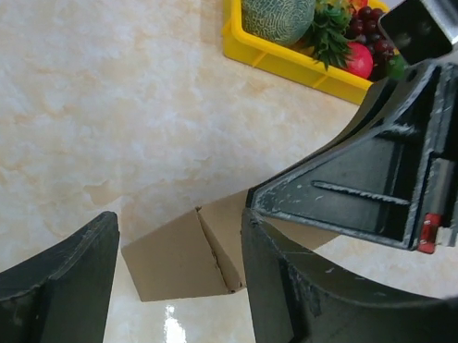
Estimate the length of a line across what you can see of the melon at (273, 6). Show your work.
Real size ~ 10.5 cm
Edge pixels: (241, 6), (314, 6)
Size in pixels = 314 - 241 = 73 px
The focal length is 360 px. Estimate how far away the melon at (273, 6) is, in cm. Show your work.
Distance = focal length * real size / size in pixels = 360 * 10.5 / 73 = 51.8 cm
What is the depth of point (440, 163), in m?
0.183
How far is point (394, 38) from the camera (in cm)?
24.0
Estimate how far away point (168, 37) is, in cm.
54.6
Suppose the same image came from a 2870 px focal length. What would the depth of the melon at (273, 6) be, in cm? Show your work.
Distance = focal length * real size / size in pixels = 2870 * 10.5 / 73 = 412.8 cm
